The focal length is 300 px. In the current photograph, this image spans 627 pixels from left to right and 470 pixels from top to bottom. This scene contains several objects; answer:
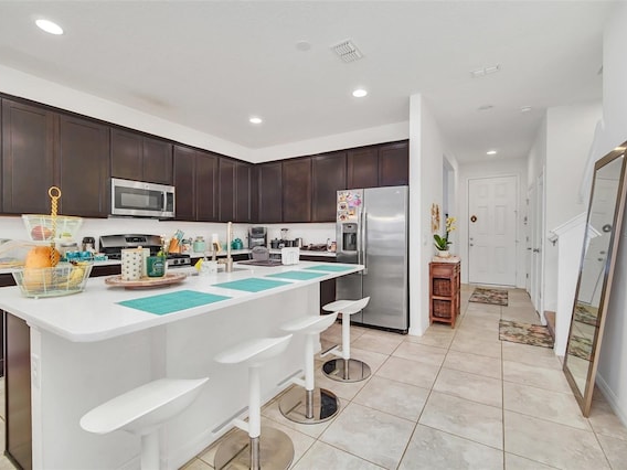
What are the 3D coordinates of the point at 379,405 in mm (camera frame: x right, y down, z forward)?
(458, 1195, 2123)

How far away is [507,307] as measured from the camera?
4.81m

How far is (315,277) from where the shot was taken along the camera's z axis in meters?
2.00

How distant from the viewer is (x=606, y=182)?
2.24 metres

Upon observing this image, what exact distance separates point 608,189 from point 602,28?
4.21ft

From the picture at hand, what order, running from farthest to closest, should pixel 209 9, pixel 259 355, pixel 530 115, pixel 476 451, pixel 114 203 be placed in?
pixel 530 115
pixel 114 203
pixel 209 9
pixel 476 451
pixel 259 355

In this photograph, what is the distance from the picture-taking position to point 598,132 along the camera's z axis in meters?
2.79

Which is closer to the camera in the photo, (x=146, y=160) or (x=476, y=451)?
(x=476, y=451)

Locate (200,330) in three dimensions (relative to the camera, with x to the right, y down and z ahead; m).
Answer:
(-0.62, 0.53, 1.65)

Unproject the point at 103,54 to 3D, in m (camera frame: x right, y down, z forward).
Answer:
(-1.83, -1.56, 2.60)

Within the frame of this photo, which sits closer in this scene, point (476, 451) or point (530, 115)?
point (476, 451)

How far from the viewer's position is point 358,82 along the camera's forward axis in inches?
124

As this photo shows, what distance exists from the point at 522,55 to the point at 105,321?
142 inches

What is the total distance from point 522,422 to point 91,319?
2464mm

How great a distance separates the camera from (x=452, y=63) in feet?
9.26

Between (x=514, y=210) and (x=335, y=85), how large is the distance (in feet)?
17.1

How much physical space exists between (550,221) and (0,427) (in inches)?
218

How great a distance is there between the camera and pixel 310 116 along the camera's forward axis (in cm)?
409

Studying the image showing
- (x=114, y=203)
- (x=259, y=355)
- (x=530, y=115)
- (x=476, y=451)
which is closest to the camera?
(x=259, y=355)

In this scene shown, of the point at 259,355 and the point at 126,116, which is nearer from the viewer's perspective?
the point at 259,355

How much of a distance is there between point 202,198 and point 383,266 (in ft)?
8.95

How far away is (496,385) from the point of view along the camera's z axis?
2.42m

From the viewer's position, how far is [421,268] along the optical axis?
357 centimetres
